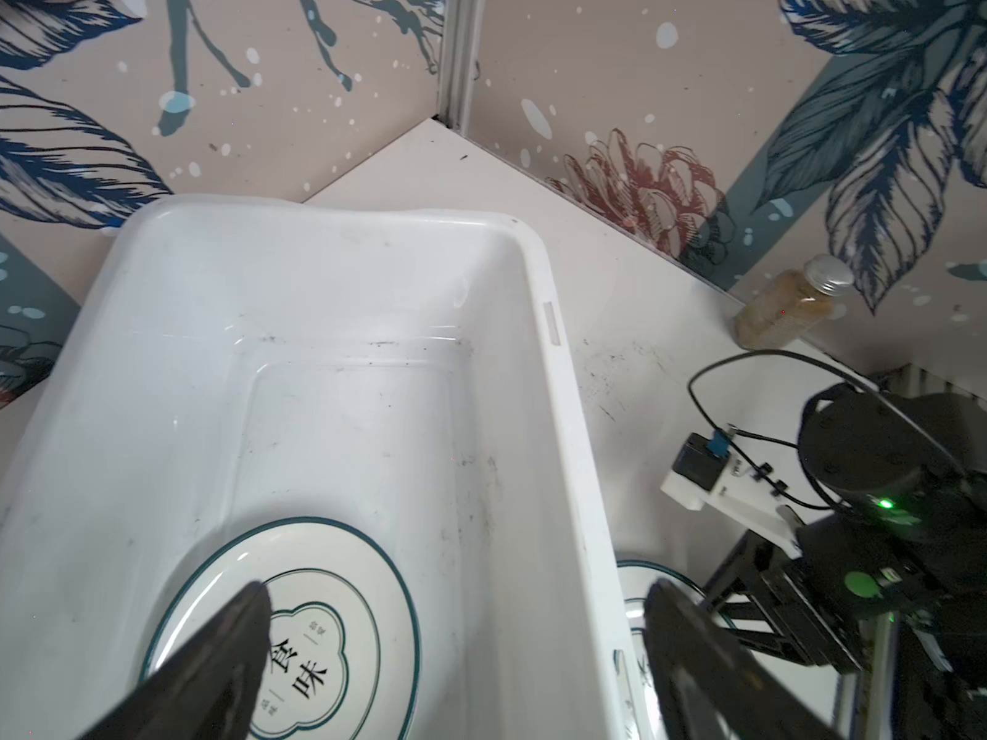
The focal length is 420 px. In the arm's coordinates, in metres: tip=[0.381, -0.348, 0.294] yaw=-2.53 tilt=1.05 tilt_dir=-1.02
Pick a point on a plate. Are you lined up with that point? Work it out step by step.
Plate: at (345, 645)
Where the gripper would land if lowered vertically: (417, 638)
Gap right in the picture ≈ -0.052 m
Gap up in the picture ≈ -0.004 m
Picture right, in the arm's axes = (cos(yaw), sin(yaw)) = (cos(-2.53), sin(-2.53)) = (-0.819, -0.574)
Picture up, in the arm's axes = (-sin(yaw), cos(yaw)) = (0.574, -0.819)
Move = gap right × picture right + gap up × picture up = -0.052 × (-0.819, -0.574) + (-0.004) × (0.574, -0.819) = (0.040, 0.033) m
New position = tip + move = (0.381, -0.348) + (0.040, 0.033) = (0.421, -0.315) m
Length of the move = √(0.040² + 0.033²) = 0.052 m
Lined up (within 0.02 m)? 0.052 ≥ 0.02, so no
